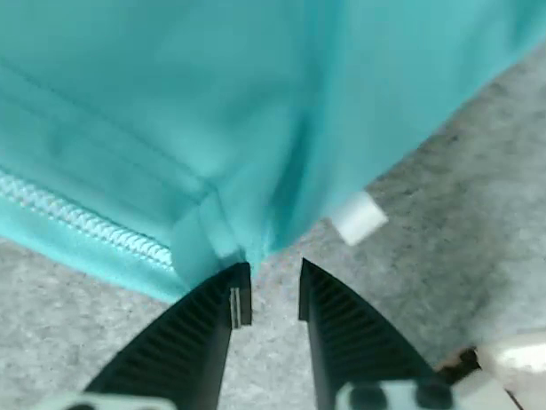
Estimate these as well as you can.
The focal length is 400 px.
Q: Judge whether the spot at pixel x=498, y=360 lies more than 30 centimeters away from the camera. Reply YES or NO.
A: NO
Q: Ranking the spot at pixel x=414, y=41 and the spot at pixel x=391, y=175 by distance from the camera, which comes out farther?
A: The spot at pixel x=391, y=175
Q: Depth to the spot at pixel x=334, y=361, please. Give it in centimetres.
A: 8.8 centimeters
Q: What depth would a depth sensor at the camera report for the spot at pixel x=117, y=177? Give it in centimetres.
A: 11.4 centimeters
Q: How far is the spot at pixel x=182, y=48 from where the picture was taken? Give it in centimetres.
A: 10.1 centimeters
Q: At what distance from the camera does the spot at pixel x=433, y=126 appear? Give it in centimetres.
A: 12.7 centimeters
